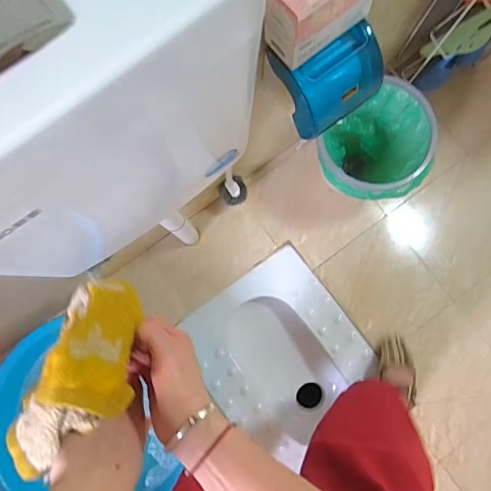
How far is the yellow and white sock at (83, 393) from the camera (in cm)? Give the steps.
Edges: (128, 284), (33, 480)
Actual size ≈ 18.2 cm
Size in the image = √((128 − 33)² + (480 − 284)²) = 218 px
Focal length ≈ 430 px
Distance from the camera = focal length × actual size ÷ size in the image = 430 × 18.2 ÷ 218 = 35.9 cm
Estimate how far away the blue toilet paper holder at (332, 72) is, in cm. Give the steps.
Edges: (274, 73), (374, 33)
Actual size ≈ 16.3 cm
Size in the image = √((374 − 274)² + (73 − 33)²) = 108 px
Distance from the camera = focal length × actual size ÷ size in the image = 430 × 16.3 ÷ 108 = 64.9 cm
